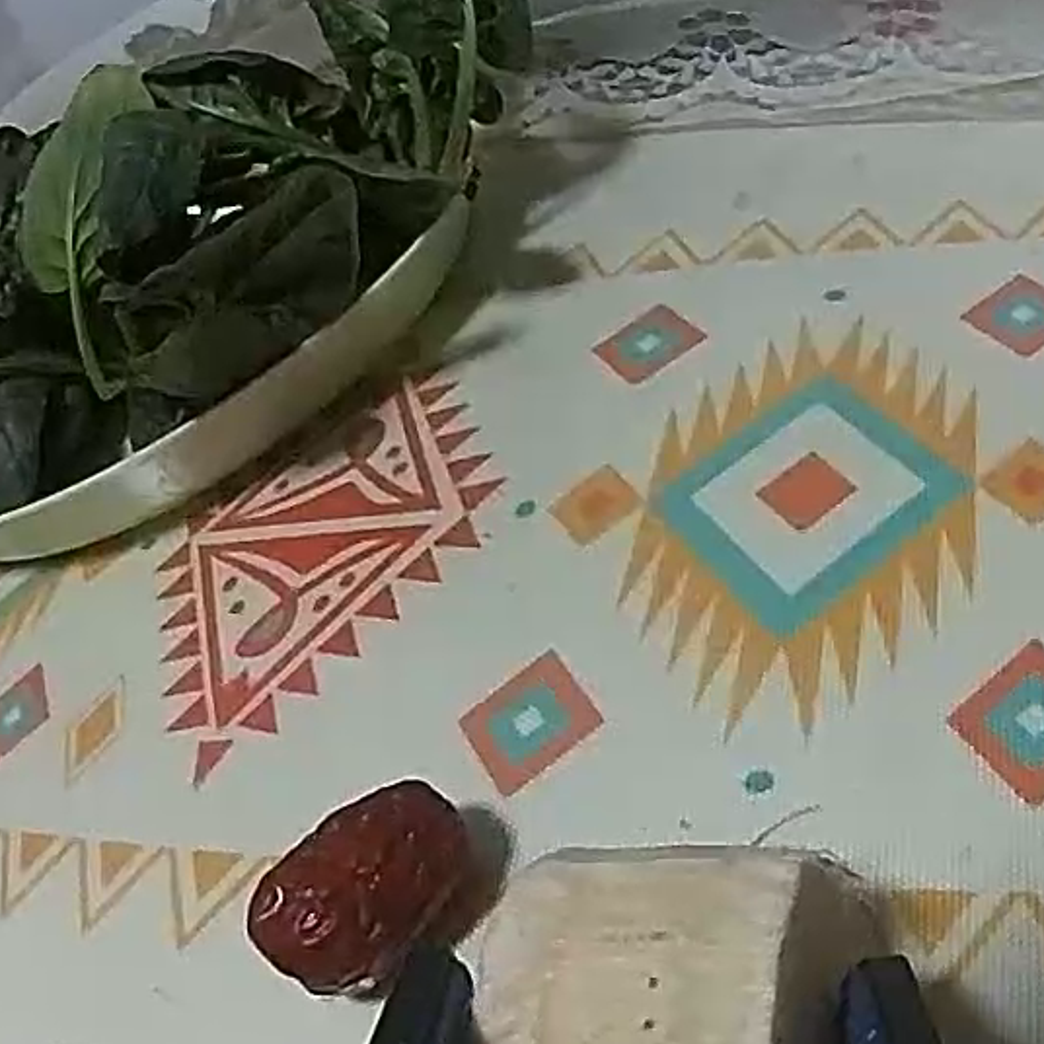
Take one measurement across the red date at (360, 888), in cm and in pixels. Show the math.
Actual size ≈ 3.0 cm
Edges: (287, 974), (440, 795)
Apparent size = sqrt((440 - 287)^2 + (974 - 795)^2) = 235 px
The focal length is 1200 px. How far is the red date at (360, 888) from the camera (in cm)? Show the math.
Distance from the camera = focal length * actual size / apparent size = 1200 * 3.0 / 235 = 15.3 cm
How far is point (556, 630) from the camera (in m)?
0.18
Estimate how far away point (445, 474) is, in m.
0.22
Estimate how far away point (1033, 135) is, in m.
0.24
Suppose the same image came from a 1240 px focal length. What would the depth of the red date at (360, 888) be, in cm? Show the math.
Distance from the camera = focal length * actual size / apparent size = 1240 * 3.0 / 235 = 15.8 cm
